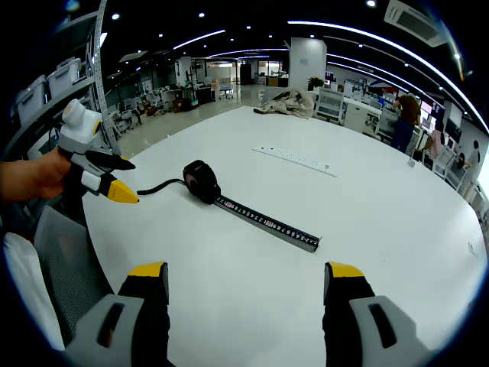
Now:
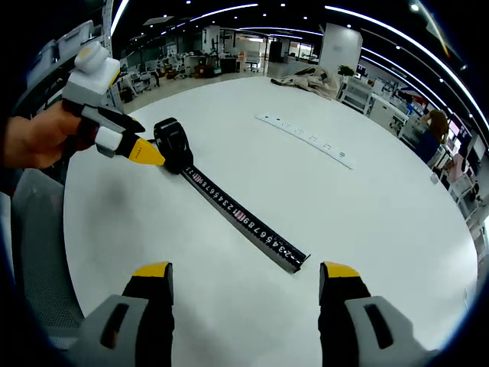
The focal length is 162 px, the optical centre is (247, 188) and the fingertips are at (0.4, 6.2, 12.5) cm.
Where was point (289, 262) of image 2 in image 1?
[309, 244]
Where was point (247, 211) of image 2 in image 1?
[273, 219]
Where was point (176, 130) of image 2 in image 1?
[206, 170]
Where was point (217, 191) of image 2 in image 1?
[248, 211]
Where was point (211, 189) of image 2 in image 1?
[243, 211]
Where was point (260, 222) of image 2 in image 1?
[285, 224]
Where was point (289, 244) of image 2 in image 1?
[306, 234]
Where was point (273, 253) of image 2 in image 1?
[298, 241]
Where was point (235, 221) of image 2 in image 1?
[267, 228]
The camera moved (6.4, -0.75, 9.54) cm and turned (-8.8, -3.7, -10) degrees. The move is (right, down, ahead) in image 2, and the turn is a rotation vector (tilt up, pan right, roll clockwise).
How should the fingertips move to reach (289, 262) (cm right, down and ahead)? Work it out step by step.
Same point in image 1: (309, 244)
Lens distortion: too large to triangulate
Depth ≈ 17.4 cm
Right of the camera ≈ 5.0 cm
Down from the camera ≈ 8.7 cm
Offset = (right, down, depth) - fingertips = (5.0, 8.7, 17.4) - (0.4, 6.2, 12.5) = (4.6, 2.5, 4.9) cm
If I closed now, would that point be between the fingertips? no
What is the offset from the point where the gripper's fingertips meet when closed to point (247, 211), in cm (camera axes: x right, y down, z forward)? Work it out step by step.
Same point in image 1: (273, 219)
Lens distortion: small
With the camera's turn undone = (273, 219) rotated by (8.8, 3.7, 10) degrees = (280, 199)
Shift in x = 280 - 247 = 33 px
Pixels from centre = 280 - 247 = 33 px
Depth = (focal length × move right - pixels from centre × move ahead) / shift = (162 × 6.4 - 33 × 9.54) / 33 = (1036.8 - 314.82) / 33 = 721.98 / 33 = 21.9 cm
Right of the camera = (x - centre x) × depth / focal length = (247 - 247) × 21.9 / 162 = 0.0 cm
Down from the camera = (y - centre y) × depth / focal length = (211 - 188) × 21.9 / 162 = 3.1 cm
Offset = (right, down, depth) - fingertips = (0.0, 3.1, 21.9) - (0.4, 6.2, 12.5) = (-0.4, -3.1, 9.4) cm
If I closed now, would that point be between the fingertips? no
